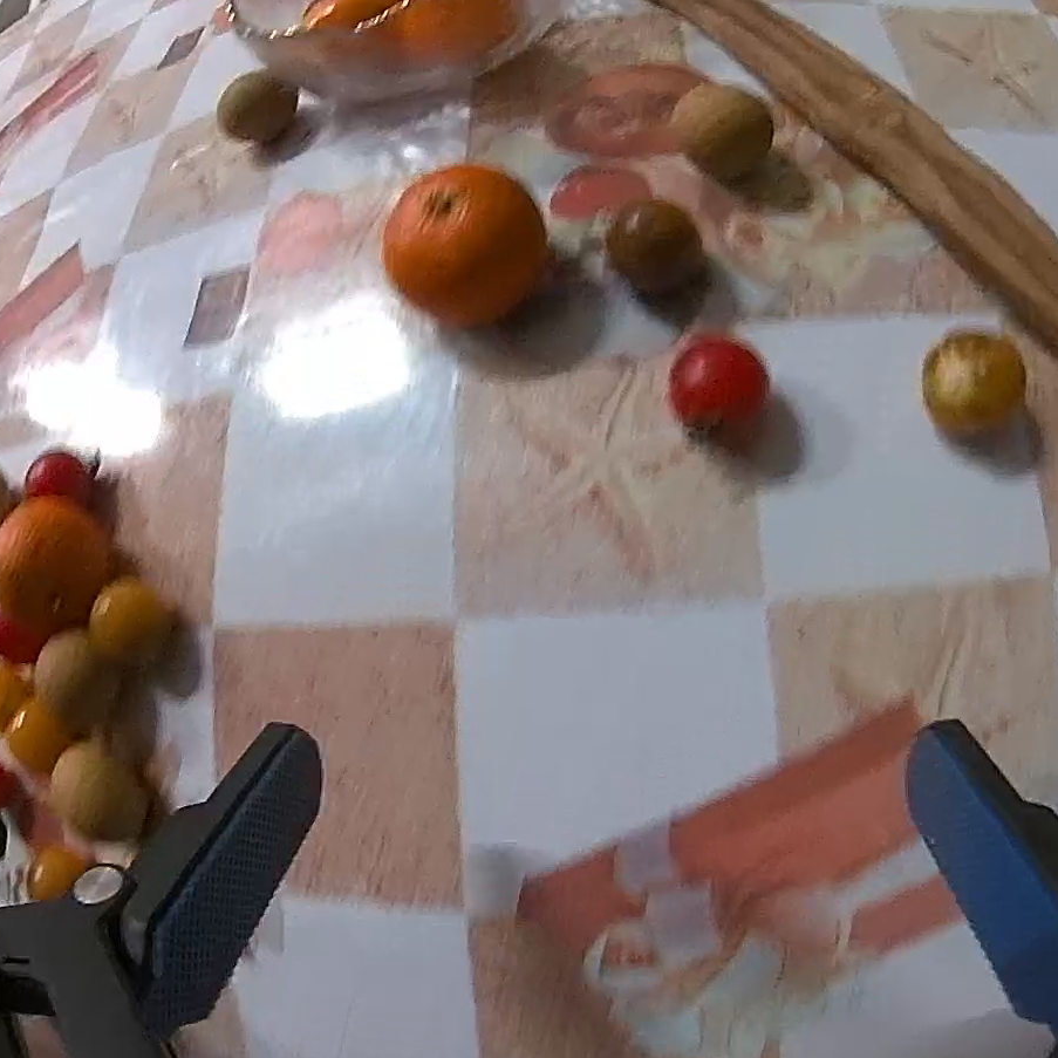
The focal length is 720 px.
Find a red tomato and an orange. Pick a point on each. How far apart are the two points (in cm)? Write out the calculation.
Red tomato: pixel (717, 381), depth ≈ 13.9 cm
Orange: pixel (463, 238), depth ≈ 14.2 cm
Difference in the image plane ≈ 6.2 cm
Depth difference = 14.2 - 13.9 = 0.3 cm
Distance = √(difference in the image plane² + depth difference²) = √(6.2² + 0.3²) = 6.2 cm
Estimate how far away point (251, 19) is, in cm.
16.7
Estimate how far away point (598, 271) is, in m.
0.168
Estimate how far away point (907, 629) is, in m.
0.140
